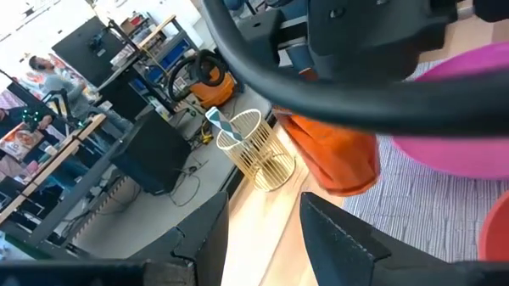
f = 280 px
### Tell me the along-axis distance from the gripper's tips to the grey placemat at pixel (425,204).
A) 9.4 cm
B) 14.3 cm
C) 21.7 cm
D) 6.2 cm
B

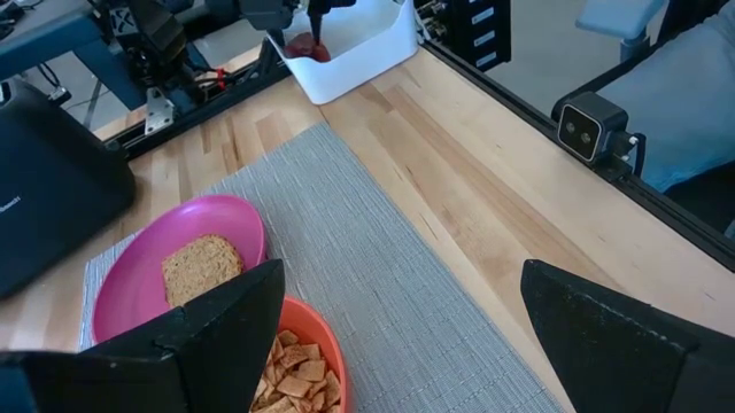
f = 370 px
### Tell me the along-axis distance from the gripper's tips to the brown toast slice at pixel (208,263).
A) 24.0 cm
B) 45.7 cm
A

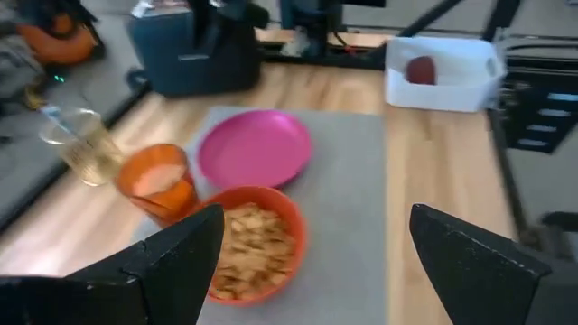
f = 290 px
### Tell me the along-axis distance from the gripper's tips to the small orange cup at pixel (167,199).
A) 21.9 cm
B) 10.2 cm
A

